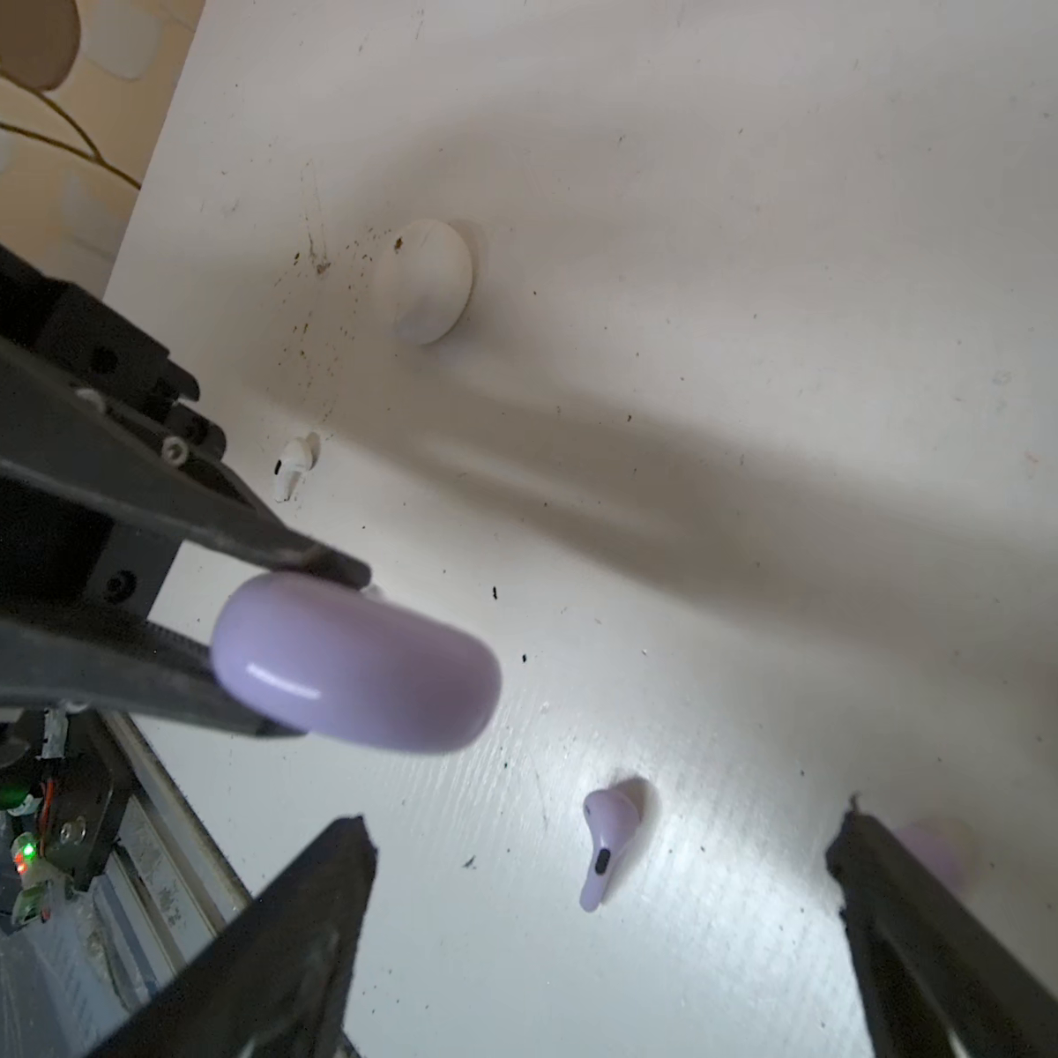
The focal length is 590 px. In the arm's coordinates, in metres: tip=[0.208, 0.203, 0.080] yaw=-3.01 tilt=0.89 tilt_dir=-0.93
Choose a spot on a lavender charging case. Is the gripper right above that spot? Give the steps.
Lavender charging case: pixel (356, 662)
Going straight down, the gripper lands at: (739, 789)
Gap right in the picture ≈ -0.024 m
Gap up in the picture ≈ 0.027 m
Picture right, in the arm's axes = (cos(yaw), sin(yaw)) = (cos(-3.01), sin(-3.01)) = (-0.991, -0.131)
Picture up, in the arm's axes = (-sin(yaw), cos(yaw)) = (0.131, -0.991)
Move = gap right * picture right + gap up * picture up = -0.024 * (-0.991, -0.131) + 0.027 * (0.131, -0.991) = (0.027, -0.024) m
Goal = tip + move = (0.208, 0.203) + (0.027, -0.024) = (0.235, 0.179) m
Distance to move = sqrt(0.027^2 + (-0.024)^2) = 0.036 m
Lined up (within 0.02 m)? 0.036 >= 0.02, so no
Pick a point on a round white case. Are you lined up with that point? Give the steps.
Round white case: pixel (431, 279)
Going straight down, the gripper lands at: (739, 789)
Gap right in the picture ≈ -0.107 m
Gap up in the picture ≈ 0.174 m
Picture right, in the arm's axes = (cos(yaw), sin(yaw)) = (cos(-3.01), sin(-3.01)) = (-0.991, -0.131)
Picture up, in the arm's axes = (-sin(yaw), cos(yaw)) = (0.131, -0.991)
Move = gap right * picture right + gap up * picture up = -0.107 * (-0.991, -0.131) + 0.174 * (0.131, -0.991) = (0.129, -0.158) m
Goal = tip + move = (0.208, 0.203) + (0.129, -0.158) = (0.337, 0.045) m
Distance to move = sqrt(0.129^2 + (-0.158)^2) = 0.204 m
Lined up (within 0.02 m)? 0.204 >= 0.02, so no
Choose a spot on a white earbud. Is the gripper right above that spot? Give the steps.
White earbud: pixel (292, 465)
Going straight down, the gripper lands at: (739, 789)
Gap right in the picture ≈ -0.207 m
Gap up in the picture ≈ 0.122 m
Picture right, in the arm's axes = (cos(yaw), sin(yaw)) = (cos(-3.01), sin(-3.01)) = (-0.991, -0.131)
Picture up, in the arm's axes = (-sin(yaw), cos(yaw)) = (0.131, -0.991)
Move = gap right * picture right + gap up * picture up = -0.207 * (-0.991, -0.131) + 0.122 * (0.131, -0.991) = (0.221, -0.094) m
Goal = tip + move = (0.208, 0.203) + (0.221, -0.094) = (0.429, 0.109) m
Distance to move = sqrt(0.221^2 + (-0.094)^2) = 0.240 m
Lined up (within 0.02 m)? 0.240 >= 0.02, so no
